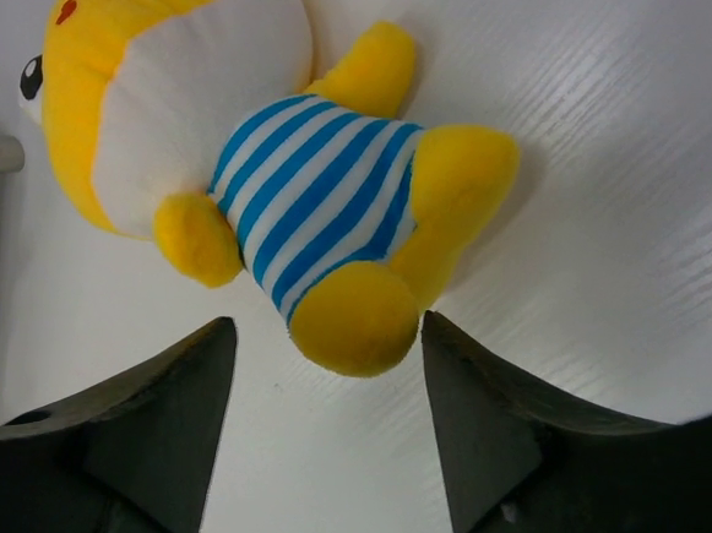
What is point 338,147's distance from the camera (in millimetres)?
156

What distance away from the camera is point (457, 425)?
4.10 inches

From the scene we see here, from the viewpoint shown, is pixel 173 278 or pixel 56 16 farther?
pixel 173 278

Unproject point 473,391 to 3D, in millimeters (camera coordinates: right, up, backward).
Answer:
(22, -23, -91)

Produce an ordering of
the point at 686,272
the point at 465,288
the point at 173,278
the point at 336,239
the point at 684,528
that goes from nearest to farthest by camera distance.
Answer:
the point at 684,528
the point at 336,239
the point at 686,272
the point at 465,288
the point at 173,278

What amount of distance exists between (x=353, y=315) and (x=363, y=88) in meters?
0.092

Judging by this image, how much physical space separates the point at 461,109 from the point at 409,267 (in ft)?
0.261

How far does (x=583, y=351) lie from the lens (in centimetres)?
19.2

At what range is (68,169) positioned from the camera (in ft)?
0.559

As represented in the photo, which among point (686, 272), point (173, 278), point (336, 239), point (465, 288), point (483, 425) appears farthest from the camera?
point (173, 278)

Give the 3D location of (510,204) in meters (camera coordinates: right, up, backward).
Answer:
(0.061, 0.025, -0.193)

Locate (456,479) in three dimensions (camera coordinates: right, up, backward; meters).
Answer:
(0.022, -0.047, -0.107)

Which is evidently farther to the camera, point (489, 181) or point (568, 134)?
point (568, 134)

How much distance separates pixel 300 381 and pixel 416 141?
0.486ft

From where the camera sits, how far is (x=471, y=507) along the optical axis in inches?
3.71

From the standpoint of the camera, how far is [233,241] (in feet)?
0.539

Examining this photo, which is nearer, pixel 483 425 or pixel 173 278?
pixel 483 425

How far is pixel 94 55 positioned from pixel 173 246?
0.068 metres

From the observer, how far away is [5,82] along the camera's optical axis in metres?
0.311

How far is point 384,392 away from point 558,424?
6.89 inches

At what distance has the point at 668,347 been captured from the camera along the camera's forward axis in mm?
179

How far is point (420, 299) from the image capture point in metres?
0.157

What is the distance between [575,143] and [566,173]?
1.1cm
